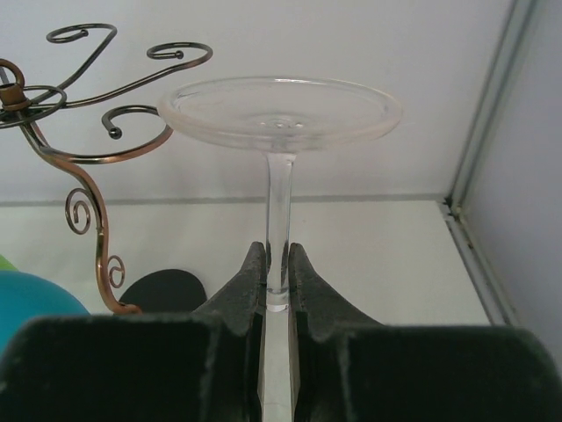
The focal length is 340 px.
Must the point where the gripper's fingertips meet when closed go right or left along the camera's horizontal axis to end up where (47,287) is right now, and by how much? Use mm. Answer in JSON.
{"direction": "left", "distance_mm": 136}

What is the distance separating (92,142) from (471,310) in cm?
65.3

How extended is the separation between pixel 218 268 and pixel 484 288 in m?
0.379

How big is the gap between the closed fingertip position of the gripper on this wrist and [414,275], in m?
0.397

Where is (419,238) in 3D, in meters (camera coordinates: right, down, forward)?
(0.215, 0.044, 0.544)

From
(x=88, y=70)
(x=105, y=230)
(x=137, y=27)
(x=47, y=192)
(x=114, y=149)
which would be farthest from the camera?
(x=47, y=192)

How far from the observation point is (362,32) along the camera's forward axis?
46.4 cm

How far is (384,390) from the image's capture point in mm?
30

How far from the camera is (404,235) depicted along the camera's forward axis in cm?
55.2

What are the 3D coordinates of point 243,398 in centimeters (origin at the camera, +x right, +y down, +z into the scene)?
(-0.7, 3.5, 6.3)

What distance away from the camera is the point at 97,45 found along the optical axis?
0.490 m

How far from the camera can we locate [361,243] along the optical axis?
1.779 feet

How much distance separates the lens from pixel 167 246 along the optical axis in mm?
562

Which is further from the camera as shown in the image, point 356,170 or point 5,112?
point 356,170

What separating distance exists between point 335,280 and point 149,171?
39.5 cm

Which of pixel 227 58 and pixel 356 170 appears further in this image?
pixel 356 170

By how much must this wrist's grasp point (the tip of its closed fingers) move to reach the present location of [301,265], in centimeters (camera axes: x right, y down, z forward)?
(0.8, 0.1, -3.4)

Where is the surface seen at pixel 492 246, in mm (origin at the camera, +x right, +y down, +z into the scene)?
(313, 54, 511)

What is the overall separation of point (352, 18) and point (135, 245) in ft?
1.556

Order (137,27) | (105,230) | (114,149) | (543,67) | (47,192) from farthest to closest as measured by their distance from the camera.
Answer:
(47,192) > (114,149) > (137,27) > (543,67) > (105,230)

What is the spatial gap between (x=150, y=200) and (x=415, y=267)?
502 millimetres

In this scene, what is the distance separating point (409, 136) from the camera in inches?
22.22

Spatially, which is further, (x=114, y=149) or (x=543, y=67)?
(x=114, y=149)

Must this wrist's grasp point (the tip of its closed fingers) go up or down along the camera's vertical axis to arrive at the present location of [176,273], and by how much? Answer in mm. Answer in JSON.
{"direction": "down", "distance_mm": 74}

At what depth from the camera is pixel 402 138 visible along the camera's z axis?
1.862ft

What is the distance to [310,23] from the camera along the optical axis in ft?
1.508

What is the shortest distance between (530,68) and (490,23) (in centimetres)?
8.2
